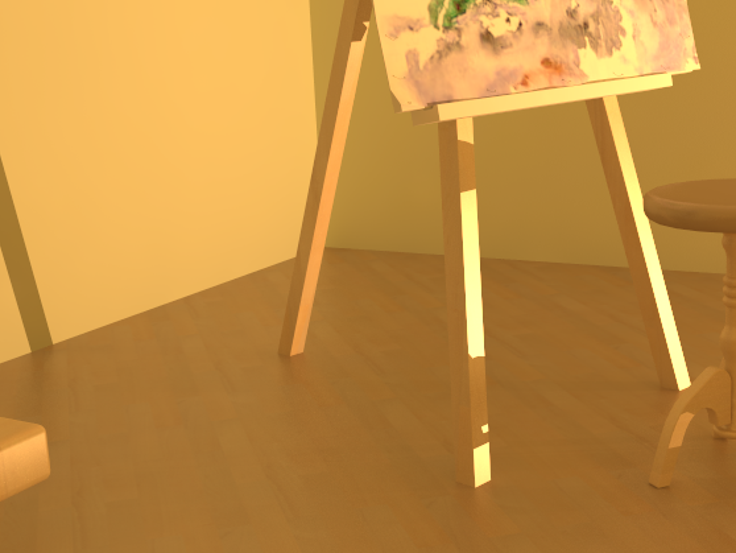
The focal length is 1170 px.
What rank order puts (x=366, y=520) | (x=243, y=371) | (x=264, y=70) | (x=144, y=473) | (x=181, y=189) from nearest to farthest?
(x=366, y=520), (x=144, y=473), (x=243, y=371), (x=181, y=189), (x=264, y=70)

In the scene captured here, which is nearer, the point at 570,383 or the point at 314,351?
the point at 570,383

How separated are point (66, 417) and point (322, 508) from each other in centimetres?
87

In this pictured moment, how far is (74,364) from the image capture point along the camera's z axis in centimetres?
324

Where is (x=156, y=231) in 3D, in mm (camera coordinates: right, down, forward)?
(-698, -148, 3834)

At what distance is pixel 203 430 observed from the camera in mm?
2672

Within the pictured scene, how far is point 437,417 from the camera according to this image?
2687mm

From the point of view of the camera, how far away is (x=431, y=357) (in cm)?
316

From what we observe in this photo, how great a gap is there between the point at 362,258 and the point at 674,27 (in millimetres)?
1934

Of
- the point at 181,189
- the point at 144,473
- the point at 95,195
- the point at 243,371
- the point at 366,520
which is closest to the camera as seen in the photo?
the point at 366,520

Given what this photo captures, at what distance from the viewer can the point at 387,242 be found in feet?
15.0

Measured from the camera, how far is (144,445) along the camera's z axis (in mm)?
2596

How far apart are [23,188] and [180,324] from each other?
0.65 metres

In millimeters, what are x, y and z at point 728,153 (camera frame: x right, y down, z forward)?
(1173, -399, 3844)

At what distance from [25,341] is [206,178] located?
96 centimetres

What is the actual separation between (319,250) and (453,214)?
2.78ft

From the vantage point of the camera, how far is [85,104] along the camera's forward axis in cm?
351

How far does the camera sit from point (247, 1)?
13.7 feet

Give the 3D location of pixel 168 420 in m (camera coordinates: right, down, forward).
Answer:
(-0.47, 0.34, 2.75)

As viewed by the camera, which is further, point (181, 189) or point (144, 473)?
point (181, 189)

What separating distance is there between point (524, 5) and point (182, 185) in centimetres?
183

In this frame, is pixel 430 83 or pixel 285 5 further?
pixel 285 5

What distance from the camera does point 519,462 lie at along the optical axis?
240cm
